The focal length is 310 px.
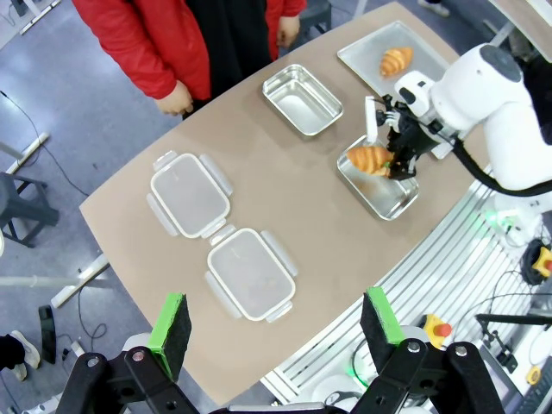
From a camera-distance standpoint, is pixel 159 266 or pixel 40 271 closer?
pixel 159 266

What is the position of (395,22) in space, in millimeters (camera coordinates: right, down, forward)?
(387, -611, 833)

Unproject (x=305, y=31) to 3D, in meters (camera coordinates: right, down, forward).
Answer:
(0.162, -0.977, 1.501)

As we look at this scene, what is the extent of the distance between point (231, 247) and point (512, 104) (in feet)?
1.962

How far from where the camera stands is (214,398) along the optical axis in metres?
0.611

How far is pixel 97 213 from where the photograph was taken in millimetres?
689

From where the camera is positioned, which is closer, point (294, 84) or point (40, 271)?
point (294, 84)

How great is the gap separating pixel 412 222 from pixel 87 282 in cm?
160.9

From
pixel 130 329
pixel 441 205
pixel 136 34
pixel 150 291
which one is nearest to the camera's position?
pixel 136 34

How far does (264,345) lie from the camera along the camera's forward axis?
2.100 ft

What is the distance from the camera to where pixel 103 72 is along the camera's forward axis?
1.762 metres

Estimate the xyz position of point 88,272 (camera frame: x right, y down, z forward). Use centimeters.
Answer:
(-100.8, 33.0, 145.7)

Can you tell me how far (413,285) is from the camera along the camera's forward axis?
2.658ft

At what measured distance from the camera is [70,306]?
144.1cm

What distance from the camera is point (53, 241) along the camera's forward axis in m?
1.517

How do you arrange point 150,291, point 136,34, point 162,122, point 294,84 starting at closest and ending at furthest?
point 136,34, point 150,291, point 294,84, point 162,122

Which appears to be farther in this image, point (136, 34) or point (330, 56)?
point (330, 56)

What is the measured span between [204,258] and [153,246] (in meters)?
0.126

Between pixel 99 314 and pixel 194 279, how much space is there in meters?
1.167

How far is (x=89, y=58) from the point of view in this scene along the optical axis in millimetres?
1791

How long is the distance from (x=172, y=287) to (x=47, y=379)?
1.584 m

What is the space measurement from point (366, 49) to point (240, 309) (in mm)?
786

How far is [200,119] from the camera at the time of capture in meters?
0.744
